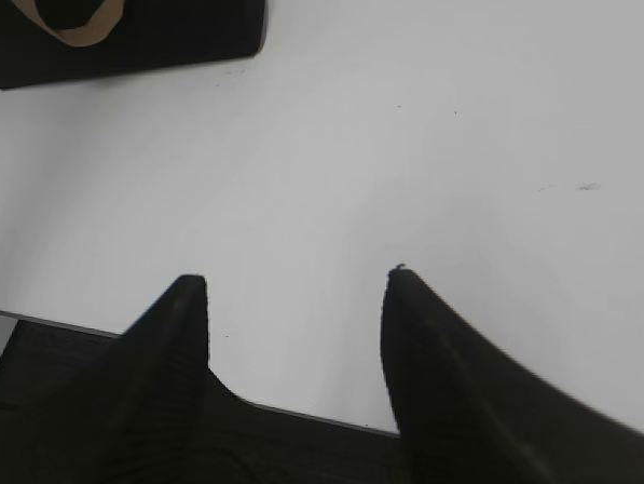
Query: distance camera the bag located at [33, 24]
In m, please.
Result: 0.423 metres
Query: how far should the hand go to the side and up or down to be in front of the bag located at [33, 24]
In m, please.
Result: Left 0.201 metres; up 0.029 metres
